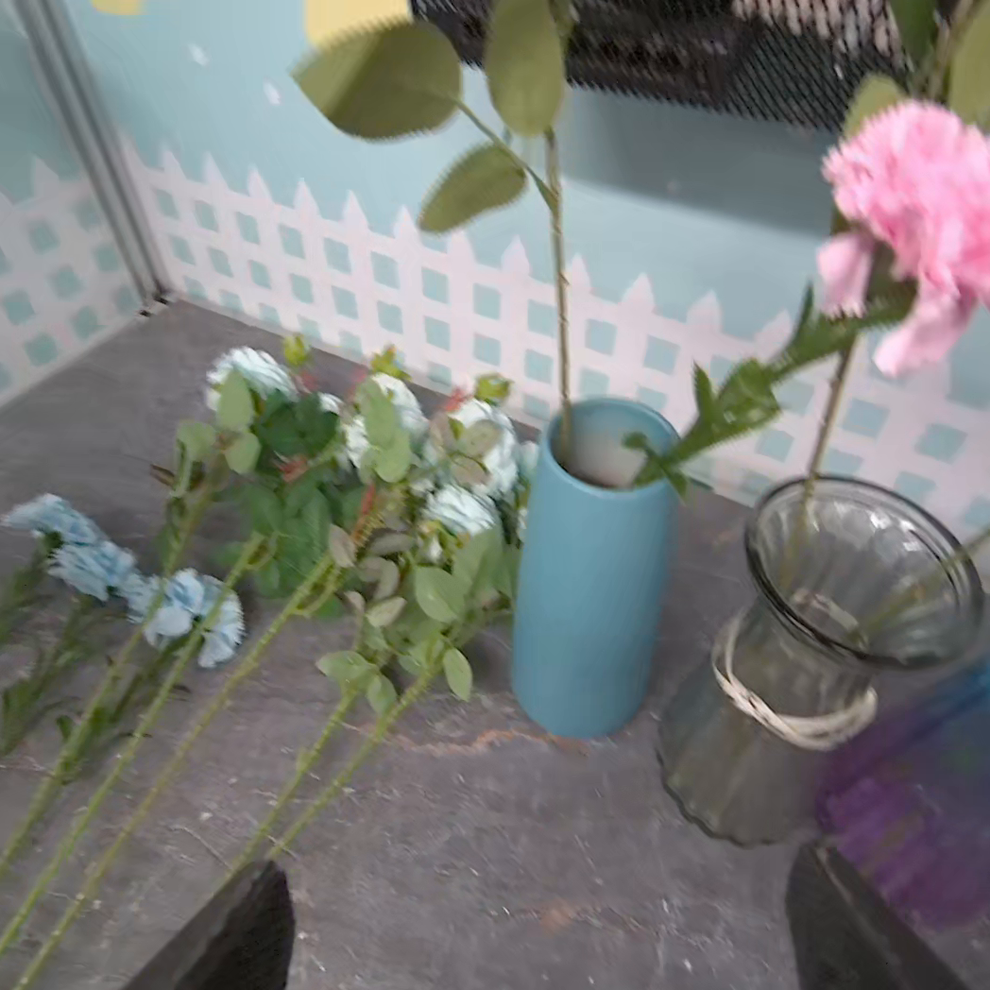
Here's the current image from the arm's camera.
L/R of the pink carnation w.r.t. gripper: right
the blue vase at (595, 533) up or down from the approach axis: down
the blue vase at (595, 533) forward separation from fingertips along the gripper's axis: 22.2 cm
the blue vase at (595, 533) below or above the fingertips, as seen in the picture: above
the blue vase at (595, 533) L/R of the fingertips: right
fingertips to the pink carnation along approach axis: 12.1 cm
